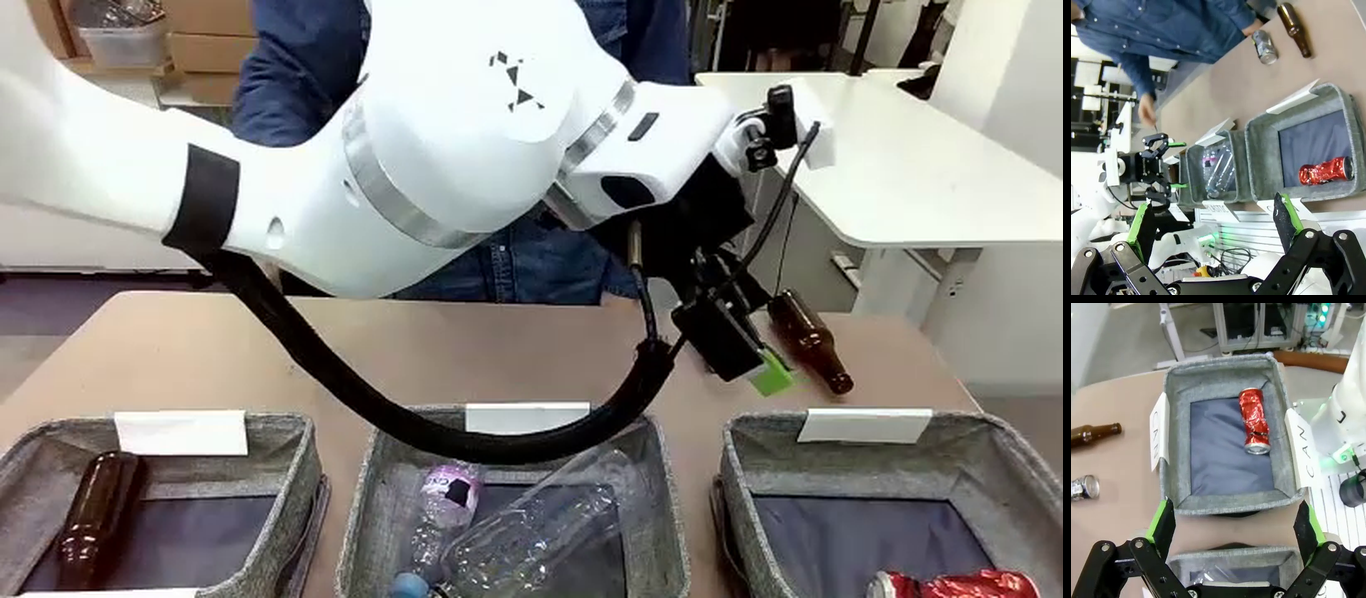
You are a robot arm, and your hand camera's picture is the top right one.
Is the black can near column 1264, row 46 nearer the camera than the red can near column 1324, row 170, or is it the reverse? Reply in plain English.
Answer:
The red can is in front.
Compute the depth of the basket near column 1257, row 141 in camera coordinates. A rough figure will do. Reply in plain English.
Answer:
Maybe 24 inches.
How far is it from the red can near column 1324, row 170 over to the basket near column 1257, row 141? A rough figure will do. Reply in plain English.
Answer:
I'd say 8 inches.
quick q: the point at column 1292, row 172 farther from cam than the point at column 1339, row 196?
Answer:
yep
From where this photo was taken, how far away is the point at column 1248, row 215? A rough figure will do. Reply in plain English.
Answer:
Approximately 35 inches.
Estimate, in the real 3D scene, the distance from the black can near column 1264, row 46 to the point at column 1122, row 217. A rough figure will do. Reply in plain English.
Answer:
Approximately 80 inches.
